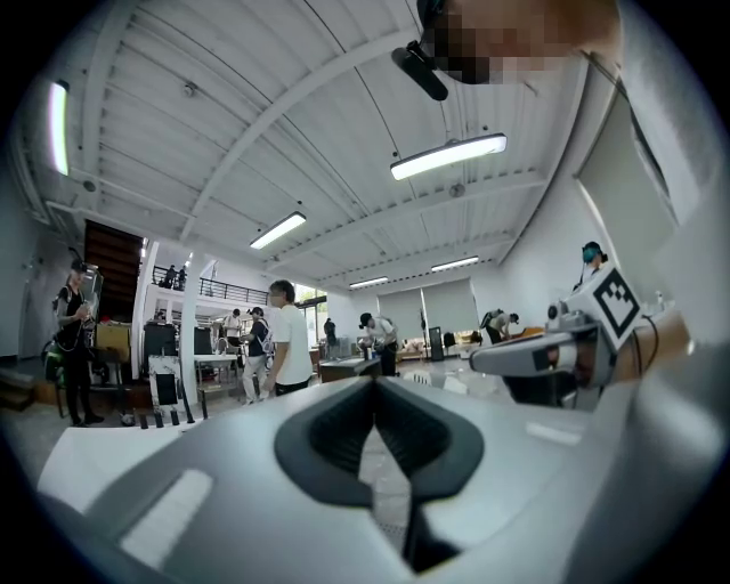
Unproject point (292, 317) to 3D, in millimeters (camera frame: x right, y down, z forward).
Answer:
(-662, 227, 1373)

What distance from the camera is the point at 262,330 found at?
2.312 meters

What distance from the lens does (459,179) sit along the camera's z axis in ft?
6.173

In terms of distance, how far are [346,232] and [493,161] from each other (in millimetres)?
2280

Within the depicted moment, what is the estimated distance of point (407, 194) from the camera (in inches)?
84.73

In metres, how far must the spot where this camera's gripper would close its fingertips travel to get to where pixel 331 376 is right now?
1.964

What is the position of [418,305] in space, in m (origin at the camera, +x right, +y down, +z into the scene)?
(1.377, 0.418, 4.930)

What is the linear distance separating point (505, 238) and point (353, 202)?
334.3 cm

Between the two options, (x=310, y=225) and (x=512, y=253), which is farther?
(x=512, y=253)

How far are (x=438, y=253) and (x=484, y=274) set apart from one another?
174.5 centimetres

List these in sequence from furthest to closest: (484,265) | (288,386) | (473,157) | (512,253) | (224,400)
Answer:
(484,265), (512,253), (224,400), (473,157), (288,386)

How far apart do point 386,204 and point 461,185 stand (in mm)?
1071

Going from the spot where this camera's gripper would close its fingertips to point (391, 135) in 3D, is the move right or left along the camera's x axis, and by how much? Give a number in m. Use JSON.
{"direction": "right", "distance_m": 0.192}

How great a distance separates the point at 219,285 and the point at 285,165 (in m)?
6.530

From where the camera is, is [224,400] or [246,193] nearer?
[246,193]

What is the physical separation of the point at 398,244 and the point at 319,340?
142.51 inches

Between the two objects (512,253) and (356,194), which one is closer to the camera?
(356,194)

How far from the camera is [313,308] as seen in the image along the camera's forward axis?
17.257 feet

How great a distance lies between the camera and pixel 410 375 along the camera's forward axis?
7.024 ft

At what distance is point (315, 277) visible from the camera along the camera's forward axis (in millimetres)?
4917

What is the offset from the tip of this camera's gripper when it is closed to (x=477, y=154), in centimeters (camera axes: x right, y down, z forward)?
(98.0, -132.4, 108.9)

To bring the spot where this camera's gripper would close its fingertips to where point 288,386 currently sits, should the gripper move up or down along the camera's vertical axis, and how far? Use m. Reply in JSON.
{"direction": "down", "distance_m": 0.766}

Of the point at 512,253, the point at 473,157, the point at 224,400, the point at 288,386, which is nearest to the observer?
the point at 288,386

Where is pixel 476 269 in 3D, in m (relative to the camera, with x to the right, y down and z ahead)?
(2.982, -0.600, 4.433)

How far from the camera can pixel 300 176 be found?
5.519 ft

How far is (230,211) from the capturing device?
1938 mm

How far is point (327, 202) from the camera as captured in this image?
2169 mm
